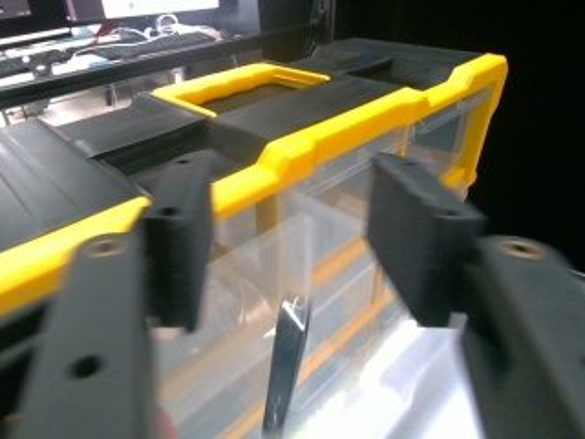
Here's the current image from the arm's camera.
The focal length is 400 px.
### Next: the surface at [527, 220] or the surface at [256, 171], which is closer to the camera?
The surface at [256, 171].

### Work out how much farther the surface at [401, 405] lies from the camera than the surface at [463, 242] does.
32.9 centimetres.

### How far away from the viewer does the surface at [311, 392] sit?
33.3 centimetres.

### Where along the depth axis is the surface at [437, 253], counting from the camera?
8.7 centimetres.

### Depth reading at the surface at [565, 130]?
98.7 centimetres.

